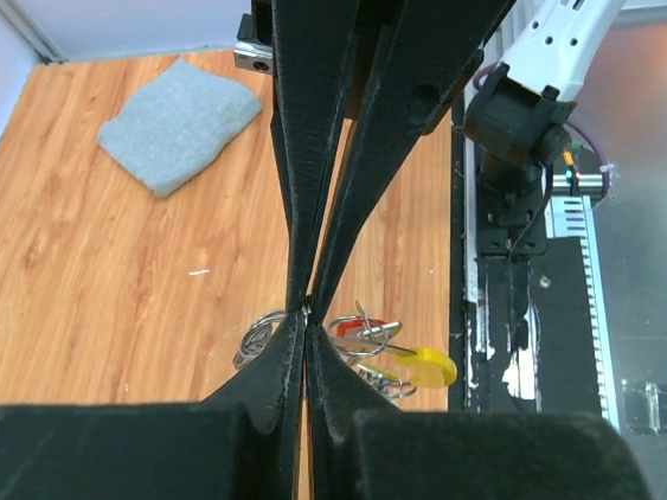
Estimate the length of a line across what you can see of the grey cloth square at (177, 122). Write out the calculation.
Real size ≈ 18.7 cm
Opposite edges: (129, 171), (222, 78)
Apparent size = √((222 − 129)² + (171 − 78)²) = 132 px
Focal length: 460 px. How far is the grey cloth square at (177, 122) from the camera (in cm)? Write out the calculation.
Depth = focal length × real size / apparent size = 460 × 18.7 / 132 = 65.2 cm
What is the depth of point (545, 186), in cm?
50.4
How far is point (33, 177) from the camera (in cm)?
69.2
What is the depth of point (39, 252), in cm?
63.2
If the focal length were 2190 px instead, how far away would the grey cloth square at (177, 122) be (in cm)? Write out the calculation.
Depth = focal length × real size / apparent size = 2190 × 18.7 / 132 = 310.2 cm
